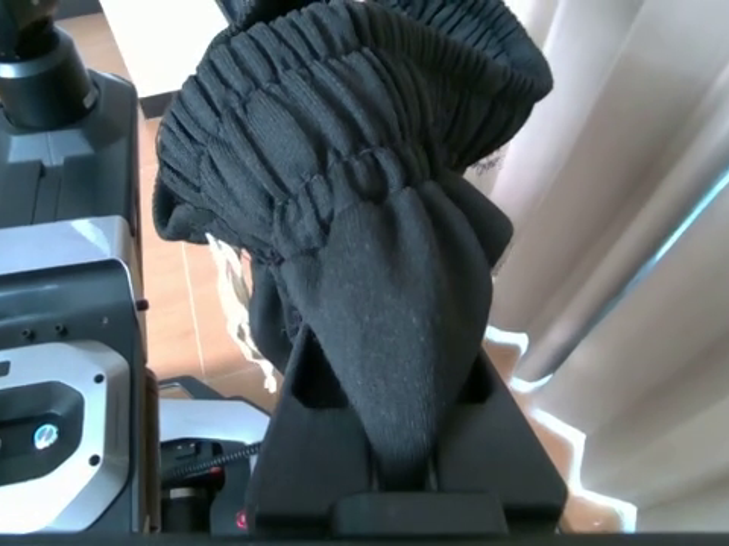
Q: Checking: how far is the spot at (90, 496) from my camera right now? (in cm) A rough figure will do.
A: Estimated at 32 cm.
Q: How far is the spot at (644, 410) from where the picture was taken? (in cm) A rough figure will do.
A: Maybe 92 cm.
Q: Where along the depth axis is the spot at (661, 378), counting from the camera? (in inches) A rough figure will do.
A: The depth is 34 in.
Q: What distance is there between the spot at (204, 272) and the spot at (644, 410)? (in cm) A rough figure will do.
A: Somewhere around 110 cm.
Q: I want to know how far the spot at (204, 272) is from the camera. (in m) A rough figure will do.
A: It's about 1.37 m away.
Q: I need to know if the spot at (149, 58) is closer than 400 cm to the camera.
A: yes
